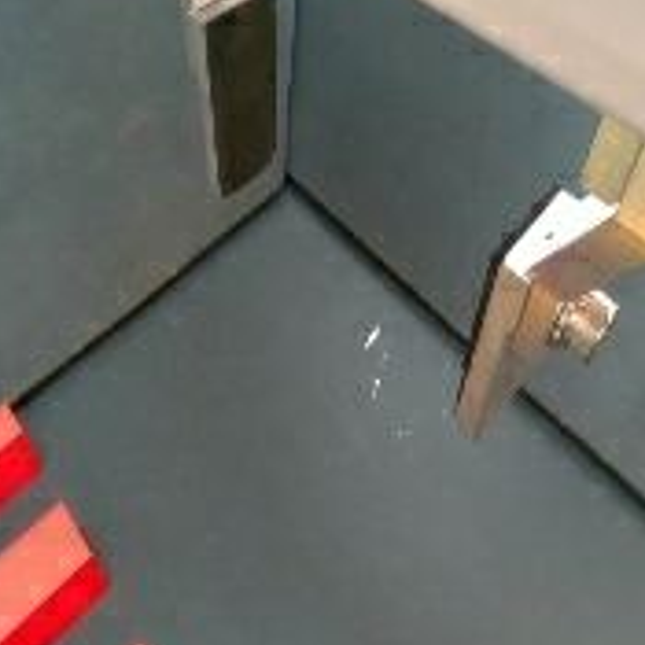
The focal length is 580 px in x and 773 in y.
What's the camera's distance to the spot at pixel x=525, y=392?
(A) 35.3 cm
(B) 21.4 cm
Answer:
A
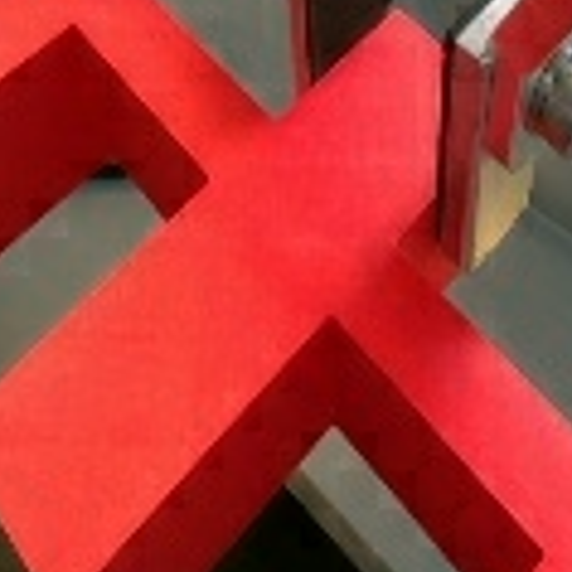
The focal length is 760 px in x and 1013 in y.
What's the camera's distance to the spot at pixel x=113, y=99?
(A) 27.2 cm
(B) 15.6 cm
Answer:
B
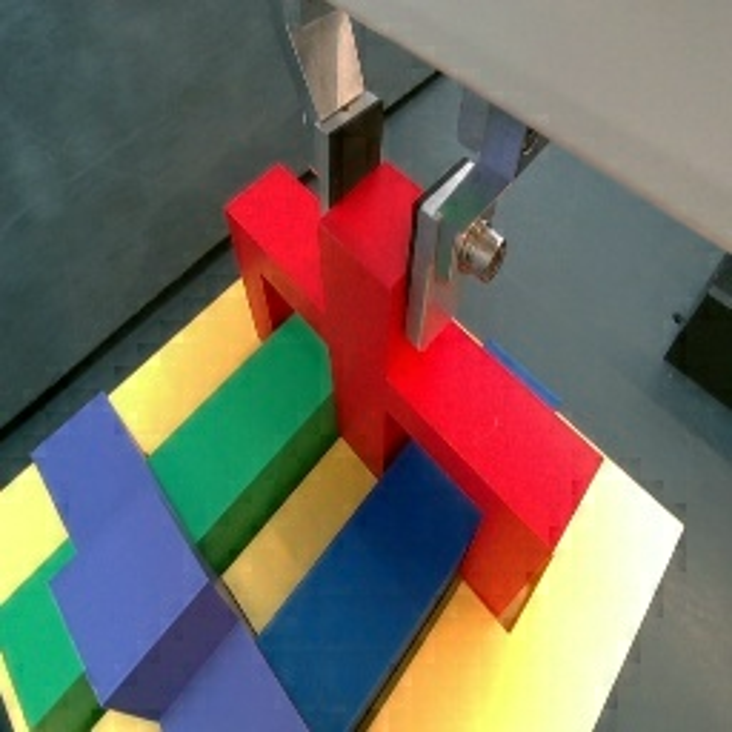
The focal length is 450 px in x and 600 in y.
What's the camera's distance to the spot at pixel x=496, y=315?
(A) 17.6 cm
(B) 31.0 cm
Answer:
B
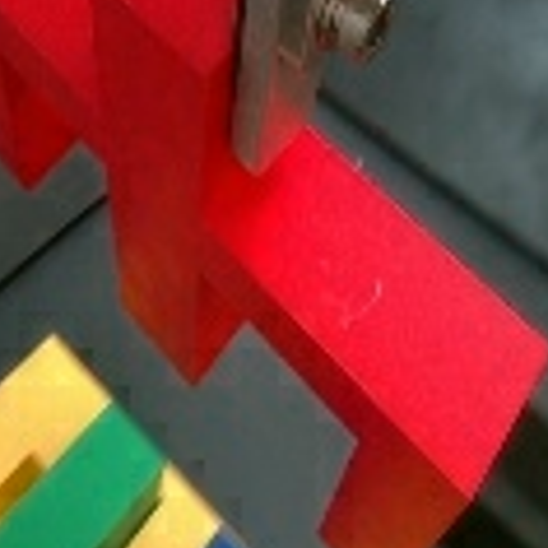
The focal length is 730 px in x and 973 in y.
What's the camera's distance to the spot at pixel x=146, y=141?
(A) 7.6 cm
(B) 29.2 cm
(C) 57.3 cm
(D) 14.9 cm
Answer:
D
